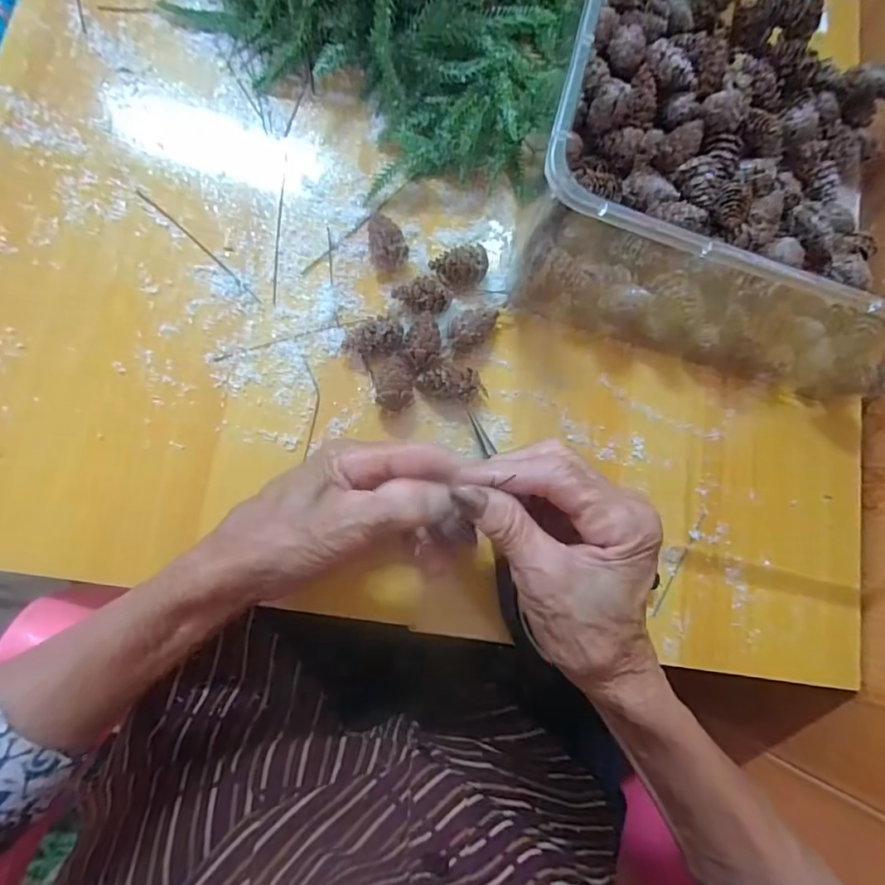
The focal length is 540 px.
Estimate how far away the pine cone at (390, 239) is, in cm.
33.0
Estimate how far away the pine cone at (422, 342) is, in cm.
32.4
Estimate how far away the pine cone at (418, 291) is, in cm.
32.7
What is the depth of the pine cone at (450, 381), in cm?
32.5
